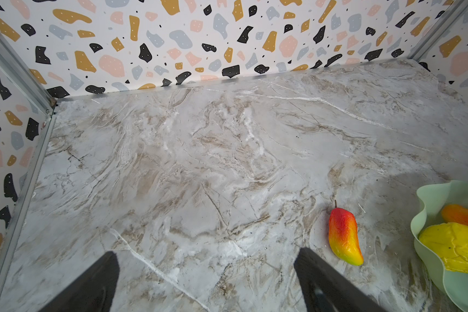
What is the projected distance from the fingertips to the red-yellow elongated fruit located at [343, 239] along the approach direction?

13.4 centimeters

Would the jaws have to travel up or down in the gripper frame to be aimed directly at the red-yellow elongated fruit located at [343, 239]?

down

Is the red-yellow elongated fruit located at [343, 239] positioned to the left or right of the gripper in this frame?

right

